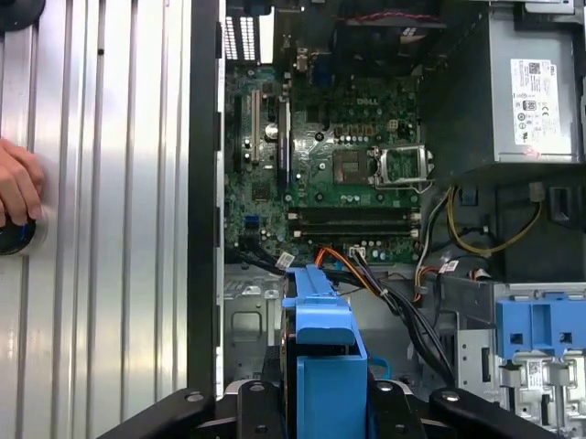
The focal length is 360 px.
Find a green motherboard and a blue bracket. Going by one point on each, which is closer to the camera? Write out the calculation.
Green motherboard: pixel (342, 121), depth ≈ 45.1 cm
Blue bracket: pixel (548, 325), depth ≈ 29.5 cm
Compare the depths: 29.5 < 45.1
Answer: blue bracket
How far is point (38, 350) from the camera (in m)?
0.43
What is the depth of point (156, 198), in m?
0.45
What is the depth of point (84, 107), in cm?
45.1
